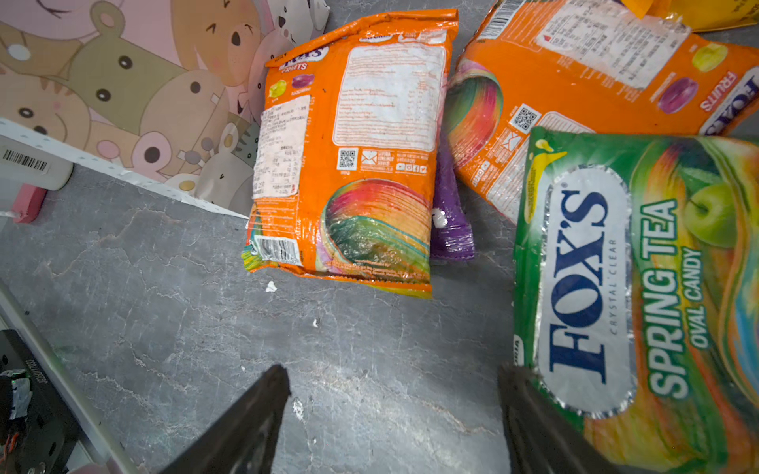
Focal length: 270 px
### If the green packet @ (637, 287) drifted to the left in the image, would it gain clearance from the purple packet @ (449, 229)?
No

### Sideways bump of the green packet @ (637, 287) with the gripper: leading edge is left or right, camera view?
Right

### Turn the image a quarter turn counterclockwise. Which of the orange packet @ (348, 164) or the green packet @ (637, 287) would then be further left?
The orange packet

